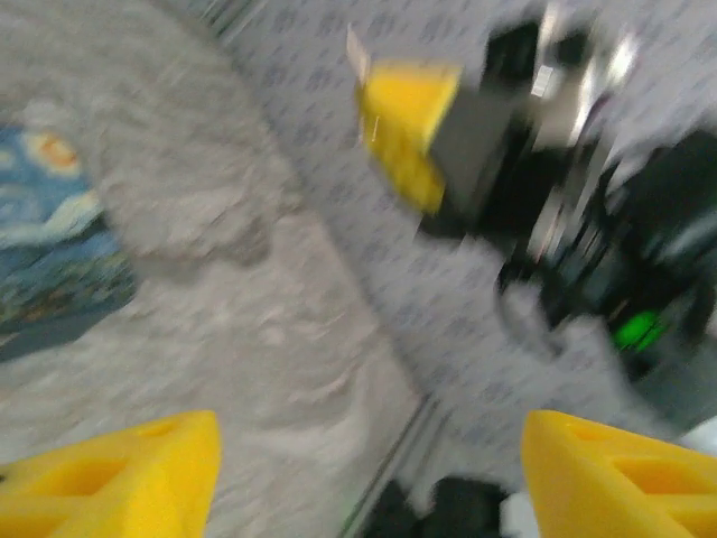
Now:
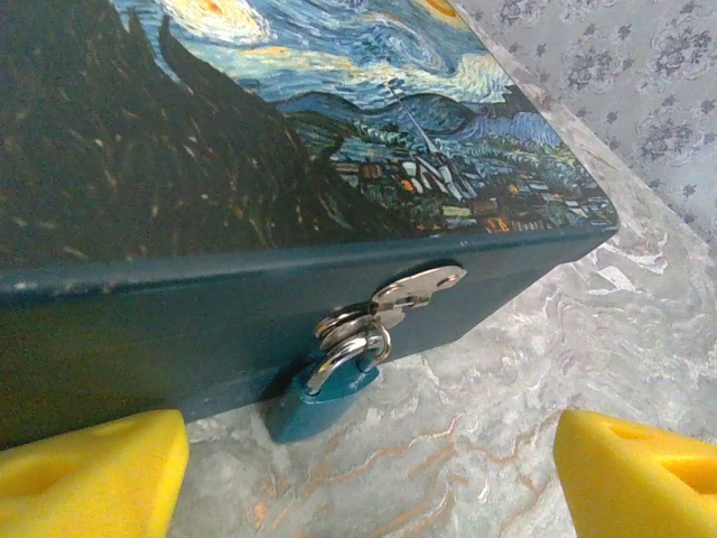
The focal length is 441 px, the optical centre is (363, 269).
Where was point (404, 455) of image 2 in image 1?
[63, 398]
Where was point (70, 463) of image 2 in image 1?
on the gripper
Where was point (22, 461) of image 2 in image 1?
on the gripper
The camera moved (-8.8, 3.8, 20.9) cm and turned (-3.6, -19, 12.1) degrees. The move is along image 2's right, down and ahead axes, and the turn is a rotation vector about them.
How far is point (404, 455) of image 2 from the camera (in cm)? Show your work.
Match in image 1: (63, 398)
Lens distortion: small
With the camera's turn undone = (63, 398) rotated by (3.6, 19, -12.1) degrees = (270, 390)
Shift in x = 270 - 404 = -134 px
Pixels from centre = 270 - 363 = -93 px
Depth = (focal length × move right - pixels from centre × move ahead) / shift = (441 × (-8.8) - (-93) × 20.9) / (-134) = (-3880.8 - (-1943.7)) / (-134) = -1937.1 / (-134) = 14.5 cm
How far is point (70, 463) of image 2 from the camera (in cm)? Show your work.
Match in image 1: it moves with the camera, so can't triangulate
Estimated depth ≈ 7.0 cm
